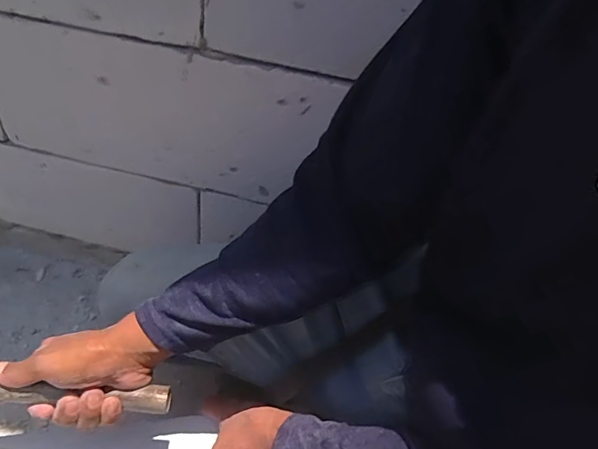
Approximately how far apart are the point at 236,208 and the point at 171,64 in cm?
22.1

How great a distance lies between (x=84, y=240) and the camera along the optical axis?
0.792 m

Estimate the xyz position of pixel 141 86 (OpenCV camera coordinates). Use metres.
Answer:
(-0.191, -0.165, 0.559)

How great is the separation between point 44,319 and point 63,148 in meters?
0.301

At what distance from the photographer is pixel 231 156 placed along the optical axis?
0.610 metres

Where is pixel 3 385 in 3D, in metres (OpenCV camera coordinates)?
(-0.265, 0.143, 0.376)

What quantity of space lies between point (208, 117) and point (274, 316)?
0.959 ft

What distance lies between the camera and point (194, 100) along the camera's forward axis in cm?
55.8

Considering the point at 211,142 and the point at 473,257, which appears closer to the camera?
the point at 473,257

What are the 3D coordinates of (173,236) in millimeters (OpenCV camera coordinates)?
(-203, 20, 730)

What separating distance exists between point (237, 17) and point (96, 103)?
0.737 ft

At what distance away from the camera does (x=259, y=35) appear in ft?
1.635

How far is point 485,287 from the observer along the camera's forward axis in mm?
330

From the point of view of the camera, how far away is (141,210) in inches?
27.82

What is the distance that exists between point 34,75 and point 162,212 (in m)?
0.249

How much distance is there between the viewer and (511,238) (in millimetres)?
322

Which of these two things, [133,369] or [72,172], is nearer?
[133,369]

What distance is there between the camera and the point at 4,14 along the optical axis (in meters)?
0.515

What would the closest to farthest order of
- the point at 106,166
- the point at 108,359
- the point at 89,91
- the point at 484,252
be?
the point at 484,252, the point at 108,359, the point at 89,91, the point at 106,166

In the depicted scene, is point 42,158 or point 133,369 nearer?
point 133,369

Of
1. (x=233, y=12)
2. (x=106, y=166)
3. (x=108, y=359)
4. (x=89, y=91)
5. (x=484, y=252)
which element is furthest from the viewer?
(x=106, y=166)

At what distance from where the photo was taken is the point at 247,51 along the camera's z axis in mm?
510

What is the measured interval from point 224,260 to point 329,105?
0.795 ft
